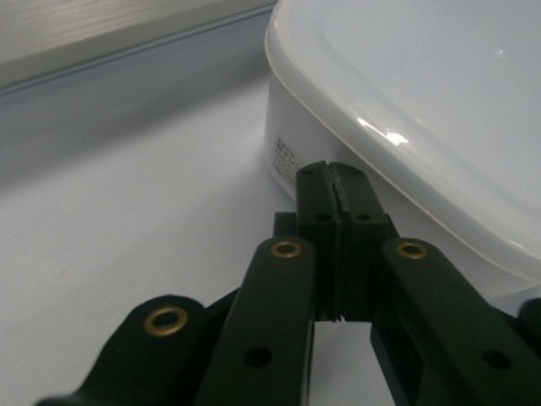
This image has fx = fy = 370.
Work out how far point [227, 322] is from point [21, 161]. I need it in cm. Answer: 12 cm
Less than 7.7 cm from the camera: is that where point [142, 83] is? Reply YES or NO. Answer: NO
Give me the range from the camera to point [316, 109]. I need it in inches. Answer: 4 in
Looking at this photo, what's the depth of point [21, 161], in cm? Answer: 14 cm
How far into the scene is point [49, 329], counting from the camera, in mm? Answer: 115 mm
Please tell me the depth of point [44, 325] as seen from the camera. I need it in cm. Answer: 12 cm
